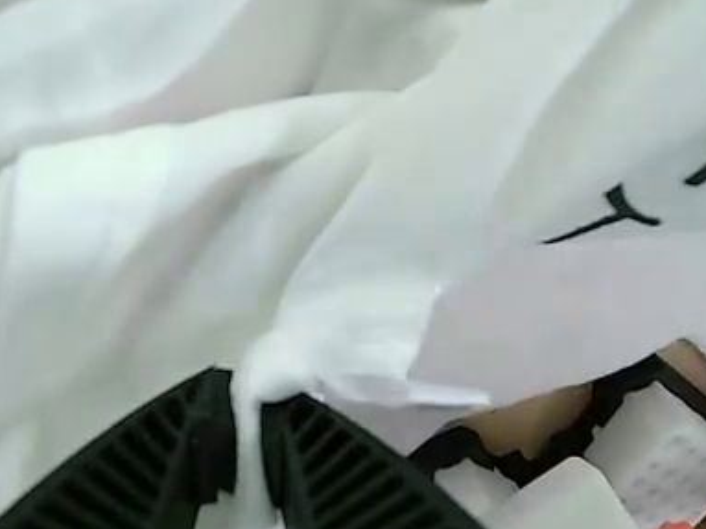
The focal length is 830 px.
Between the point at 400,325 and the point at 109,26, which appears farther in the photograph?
the point at 400,325

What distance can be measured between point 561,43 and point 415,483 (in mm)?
70

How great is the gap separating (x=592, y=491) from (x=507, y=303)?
0.060 metres

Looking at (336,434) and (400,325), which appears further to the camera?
(400,325)

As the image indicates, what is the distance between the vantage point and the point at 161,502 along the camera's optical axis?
4.02 inches

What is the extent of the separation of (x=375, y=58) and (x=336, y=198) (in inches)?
0.90

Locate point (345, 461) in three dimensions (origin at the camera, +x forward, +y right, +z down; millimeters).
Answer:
(113, -1, 27)

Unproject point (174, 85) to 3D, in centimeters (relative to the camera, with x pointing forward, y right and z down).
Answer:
(12.4, -2.7, -2.7)

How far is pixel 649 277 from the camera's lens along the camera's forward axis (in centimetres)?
19.7

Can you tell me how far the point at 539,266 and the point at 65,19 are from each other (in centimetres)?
11.0

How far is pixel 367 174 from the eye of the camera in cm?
13.6

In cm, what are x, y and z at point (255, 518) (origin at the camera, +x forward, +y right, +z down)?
(13.7, -1.6, 4.2)

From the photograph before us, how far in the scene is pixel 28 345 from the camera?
137mm

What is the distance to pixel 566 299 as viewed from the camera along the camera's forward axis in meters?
0.192

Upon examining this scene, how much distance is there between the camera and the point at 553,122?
0.456 feet

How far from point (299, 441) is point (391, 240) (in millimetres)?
39

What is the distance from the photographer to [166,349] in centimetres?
14.7

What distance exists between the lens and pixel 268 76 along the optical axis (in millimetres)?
129

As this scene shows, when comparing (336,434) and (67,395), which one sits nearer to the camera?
(336,434)

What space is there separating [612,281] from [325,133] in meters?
0.091

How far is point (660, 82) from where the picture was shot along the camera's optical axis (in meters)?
0.140
